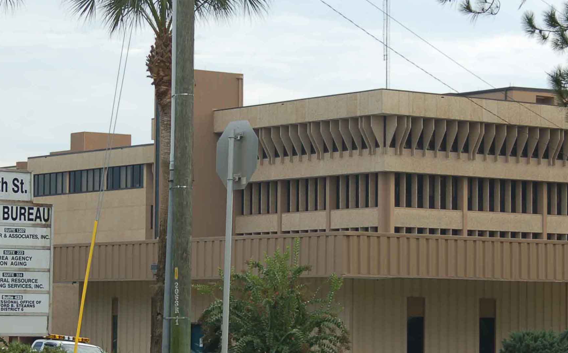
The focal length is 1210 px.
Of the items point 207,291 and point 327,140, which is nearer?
point 207,291

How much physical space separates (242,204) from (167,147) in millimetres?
39502

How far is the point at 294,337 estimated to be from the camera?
76.3 ft

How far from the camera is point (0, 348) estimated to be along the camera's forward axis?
48.3 feet

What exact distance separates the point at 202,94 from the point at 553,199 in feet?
64.5

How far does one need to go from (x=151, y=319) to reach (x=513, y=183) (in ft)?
128

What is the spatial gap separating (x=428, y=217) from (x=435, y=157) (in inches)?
118

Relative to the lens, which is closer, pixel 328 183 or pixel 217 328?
pixel 217 328

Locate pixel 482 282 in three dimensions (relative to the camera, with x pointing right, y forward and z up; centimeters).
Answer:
(733, 4469, -392)

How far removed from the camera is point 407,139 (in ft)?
196

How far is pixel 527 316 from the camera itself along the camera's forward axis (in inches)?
1795

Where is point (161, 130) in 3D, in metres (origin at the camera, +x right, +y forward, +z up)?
(-2.79, 27.31, 1.05)

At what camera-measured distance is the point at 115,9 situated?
26.0 meters

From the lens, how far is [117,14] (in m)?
26.0

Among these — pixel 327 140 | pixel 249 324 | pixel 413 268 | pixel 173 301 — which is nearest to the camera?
pixel 173 301

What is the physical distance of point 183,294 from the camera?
47.7ft

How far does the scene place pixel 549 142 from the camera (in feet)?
210

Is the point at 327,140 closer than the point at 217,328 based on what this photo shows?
No

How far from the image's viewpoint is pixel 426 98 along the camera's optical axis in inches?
2346

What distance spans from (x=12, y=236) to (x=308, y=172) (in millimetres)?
47281

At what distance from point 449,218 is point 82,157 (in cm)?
2435

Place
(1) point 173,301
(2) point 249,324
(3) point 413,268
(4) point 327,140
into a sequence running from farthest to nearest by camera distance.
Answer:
1. (4) point 327,140
2. (3) point 413,268
3. (2) point 249,324
4. (1) point 173,301

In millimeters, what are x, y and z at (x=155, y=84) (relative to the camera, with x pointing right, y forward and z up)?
(-2931, 27455, 2106)
